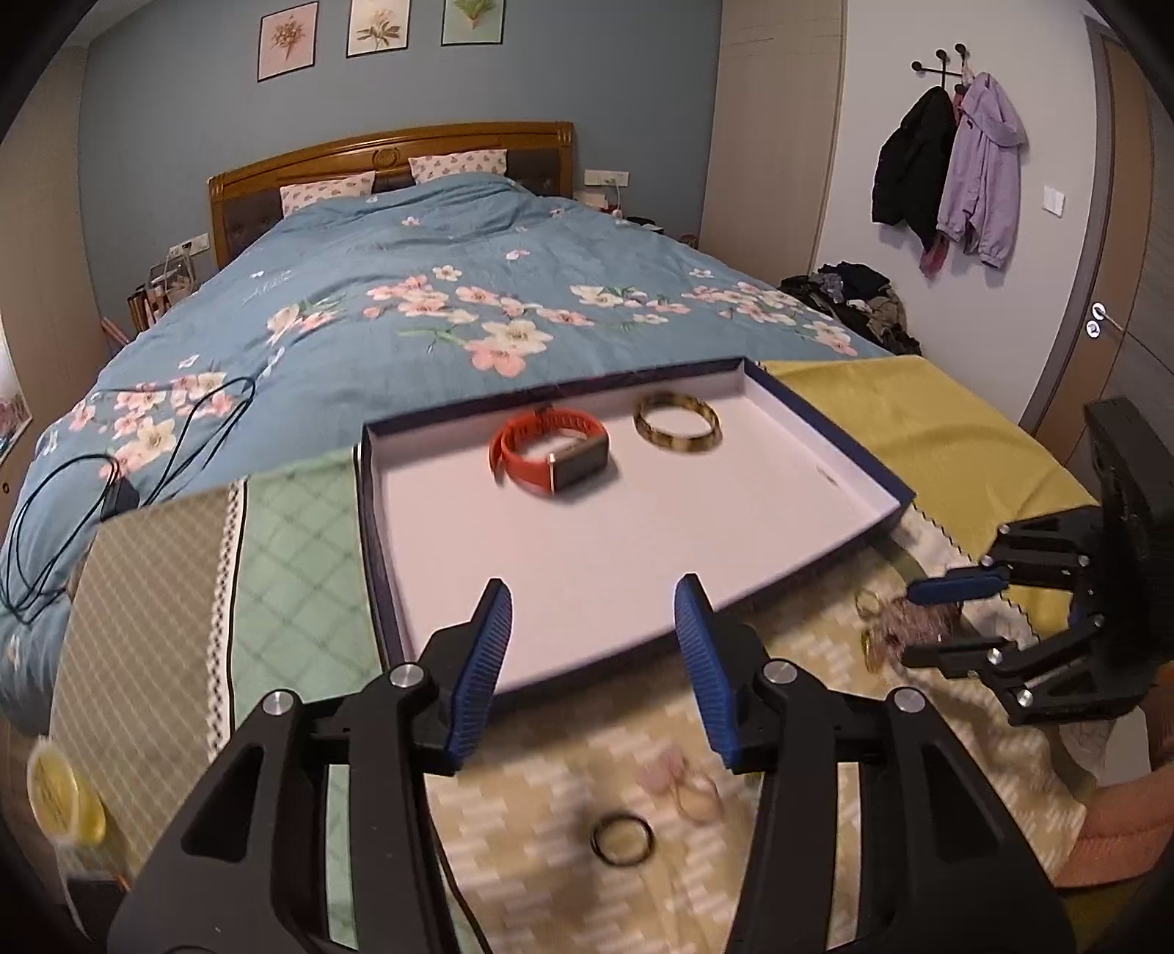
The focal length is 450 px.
A straight line from the orange watch at (556, 472) to the blue floral cover at (458, 286) would be 0.650 meters long.
The width across the orange watch works out to 0.068 meters.
The blue floral cover lies at roughly 0.754 meters from the camera.
In camera coordinates, the orange watch has a depth of 0.248 meters.
